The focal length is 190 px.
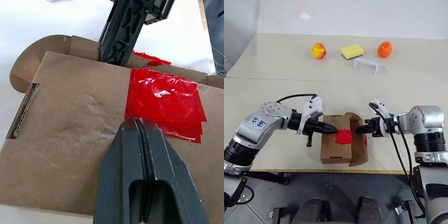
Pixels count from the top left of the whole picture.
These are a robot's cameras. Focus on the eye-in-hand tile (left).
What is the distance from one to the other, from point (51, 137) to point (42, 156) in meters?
0.011

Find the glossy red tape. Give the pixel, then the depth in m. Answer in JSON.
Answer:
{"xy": [165, 99], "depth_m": 0.118}

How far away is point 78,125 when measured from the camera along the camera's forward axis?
0.333 ft

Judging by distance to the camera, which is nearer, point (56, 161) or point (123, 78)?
point (56, 161)

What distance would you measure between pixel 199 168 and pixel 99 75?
0.082 meters

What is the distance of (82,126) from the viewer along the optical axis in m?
0.102

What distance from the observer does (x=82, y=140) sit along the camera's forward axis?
9.7 centimetres

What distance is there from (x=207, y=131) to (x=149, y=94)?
0.140 feet

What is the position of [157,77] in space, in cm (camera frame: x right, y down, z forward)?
(3.2, -2.4, 12.6)

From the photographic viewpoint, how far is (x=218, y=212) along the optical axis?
87 mm

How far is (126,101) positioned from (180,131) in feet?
0.120

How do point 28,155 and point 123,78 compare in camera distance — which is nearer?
point 28,155

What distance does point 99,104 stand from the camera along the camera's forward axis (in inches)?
4.32

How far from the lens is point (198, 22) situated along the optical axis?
31.7cm

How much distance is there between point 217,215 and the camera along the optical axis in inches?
3.40

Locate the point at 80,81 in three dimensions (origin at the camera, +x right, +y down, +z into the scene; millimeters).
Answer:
(-19, -19, 116)

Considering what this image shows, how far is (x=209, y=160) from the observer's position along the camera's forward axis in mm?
101
